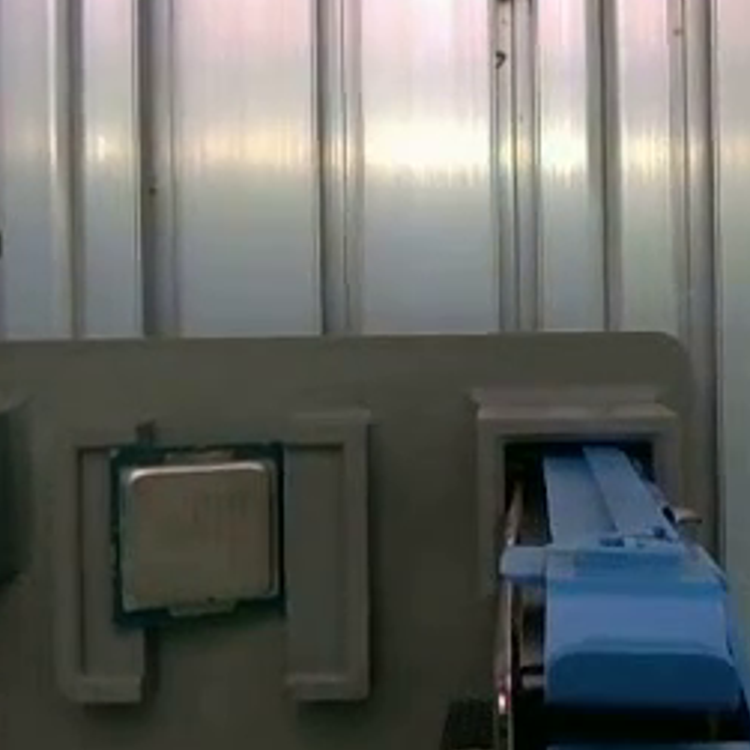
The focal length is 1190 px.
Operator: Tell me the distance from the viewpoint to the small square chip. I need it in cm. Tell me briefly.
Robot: Its depth is about 24.9 centimetres.
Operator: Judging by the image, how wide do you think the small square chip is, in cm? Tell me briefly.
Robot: Looks like 3.2 centimetres.
